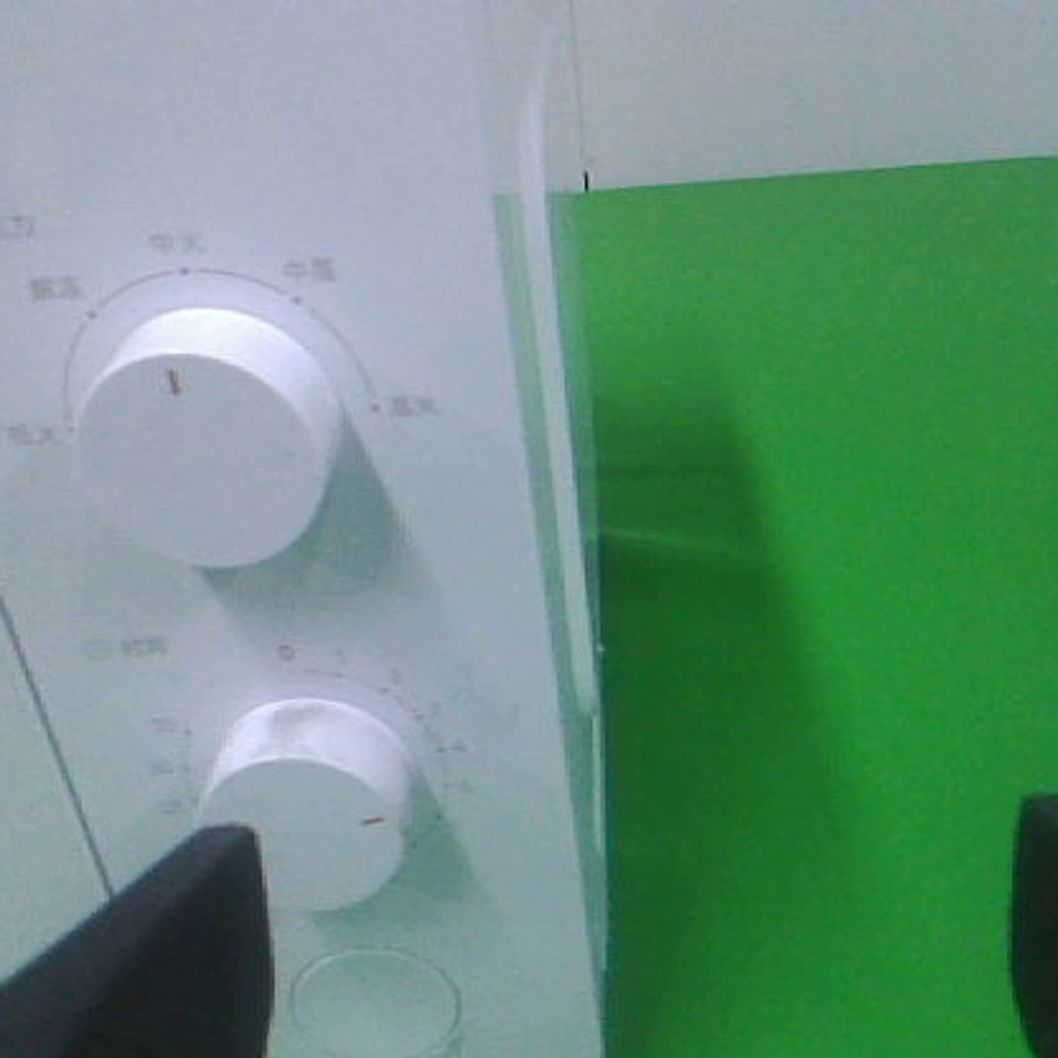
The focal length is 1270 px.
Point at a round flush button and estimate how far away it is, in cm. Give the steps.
Position in the image: (380, 1005)
Edges: (293, 1008), (459, 1008)
Size in the image = 459 − 293 = 166 px
Actual size ≈ 3.4 cm
Depth = focal length × actual size / size in the image = 1270 × 3.4 / 166 = 26.0 cm
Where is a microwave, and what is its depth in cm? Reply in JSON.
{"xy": [199, 469], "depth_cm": 18.9}
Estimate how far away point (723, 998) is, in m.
0.319
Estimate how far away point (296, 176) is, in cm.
18.4
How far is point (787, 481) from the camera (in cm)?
54.5
